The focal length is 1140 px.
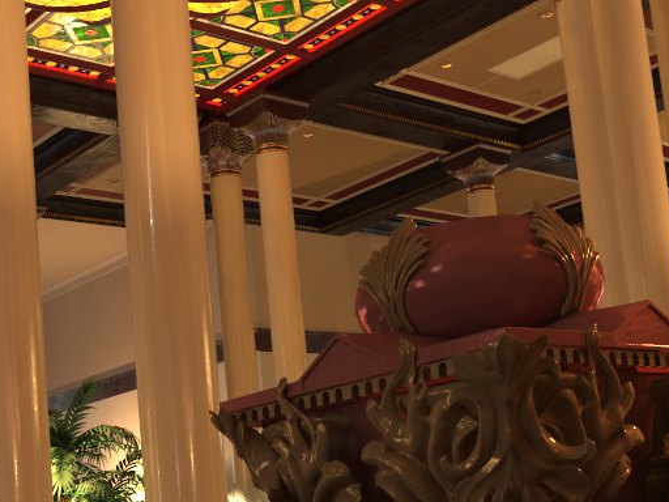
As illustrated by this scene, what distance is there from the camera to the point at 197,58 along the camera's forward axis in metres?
11.8

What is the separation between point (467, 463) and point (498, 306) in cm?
22

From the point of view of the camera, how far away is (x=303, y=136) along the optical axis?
14.3 metres

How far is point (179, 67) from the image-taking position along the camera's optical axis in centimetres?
514

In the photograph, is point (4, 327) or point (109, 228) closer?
point (4, 327)

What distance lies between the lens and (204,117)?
43.0 feet

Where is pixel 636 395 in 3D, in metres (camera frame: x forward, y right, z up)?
(1.23, 0.33, -0.16)

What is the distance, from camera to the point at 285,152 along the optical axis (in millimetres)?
12204

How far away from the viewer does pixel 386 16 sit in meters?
11.2

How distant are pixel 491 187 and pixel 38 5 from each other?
21.9 feet

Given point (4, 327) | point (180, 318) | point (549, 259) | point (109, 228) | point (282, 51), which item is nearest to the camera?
point (549, 259)

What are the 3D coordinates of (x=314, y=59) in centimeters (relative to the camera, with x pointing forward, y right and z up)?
(1198, -22, 195)

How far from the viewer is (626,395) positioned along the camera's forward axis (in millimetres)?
1133

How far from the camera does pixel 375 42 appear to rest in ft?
38.0

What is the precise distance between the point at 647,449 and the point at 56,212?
14.8 metres

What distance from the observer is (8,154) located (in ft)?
14.6

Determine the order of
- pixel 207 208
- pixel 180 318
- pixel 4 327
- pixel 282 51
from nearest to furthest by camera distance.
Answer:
pixel 4 327 → pixel 180 318 → pixel 282 51 → pixel 207 208

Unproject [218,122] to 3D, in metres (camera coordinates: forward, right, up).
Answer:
(12.60, -1.26, 1.38)

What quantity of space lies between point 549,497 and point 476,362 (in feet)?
0.54

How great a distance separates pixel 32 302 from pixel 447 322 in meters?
3.37

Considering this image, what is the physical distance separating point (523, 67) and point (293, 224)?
321 cm

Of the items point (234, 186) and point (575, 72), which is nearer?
point (575, 72)
